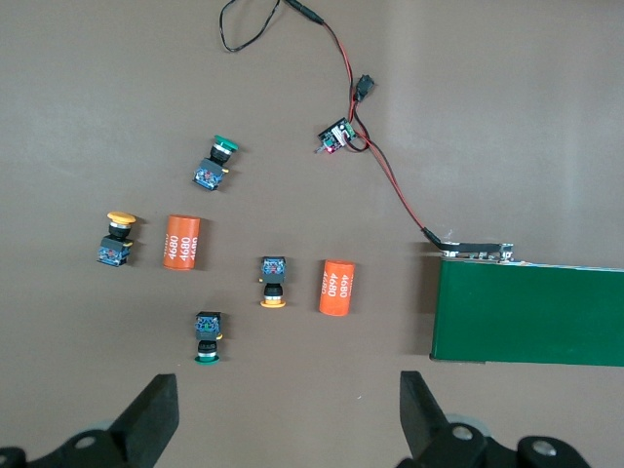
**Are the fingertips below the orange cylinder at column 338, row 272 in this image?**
yes

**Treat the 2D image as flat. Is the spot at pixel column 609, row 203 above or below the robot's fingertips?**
above

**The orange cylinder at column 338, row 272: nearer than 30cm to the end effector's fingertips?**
no

